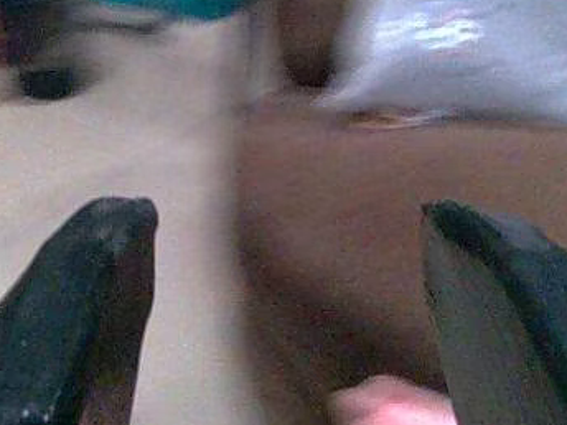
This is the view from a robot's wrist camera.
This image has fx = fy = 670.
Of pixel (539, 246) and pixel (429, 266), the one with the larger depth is pixel (429, 266).
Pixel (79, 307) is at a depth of 6.7cm.
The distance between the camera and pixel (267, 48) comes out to 77.5cm.
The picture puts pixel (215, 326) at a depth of 92.9cm.
